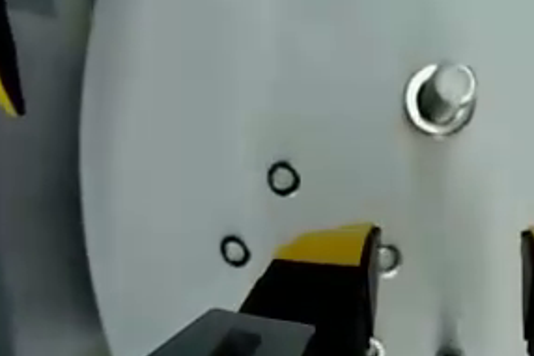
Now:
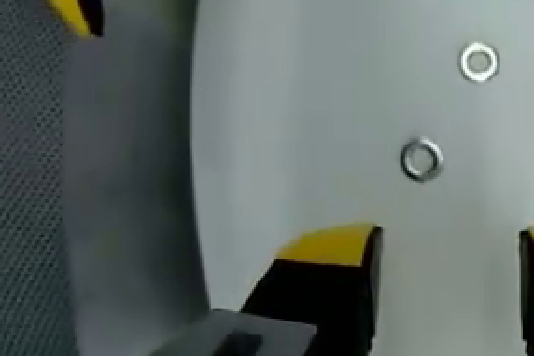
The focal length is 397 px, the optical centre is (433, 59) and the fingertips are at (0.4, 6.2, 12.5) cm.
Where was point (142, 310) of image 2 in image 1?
[58, 310]
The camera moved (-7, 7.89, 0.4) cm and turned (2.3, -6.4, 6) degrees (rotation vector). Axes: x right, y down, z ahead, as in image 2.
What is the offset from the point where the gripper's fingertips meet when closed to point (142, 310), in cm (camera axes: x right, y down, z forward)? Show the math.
Match in image 1: (58, 310)
Lens distortion: too large to triangulate
Estimated depth: about 14.2 cm
Right of the camera: about -16.3 cm
Down from the camera: about 14.1 cm
From the fingertips = (right, down, depth) - fingertips = (-16.3, 14.1, 14.2) - (0.4, 6.2, 12.5) = (-16.7, 7.9, 1.7) cm
Is that point where the fingertips would close? no
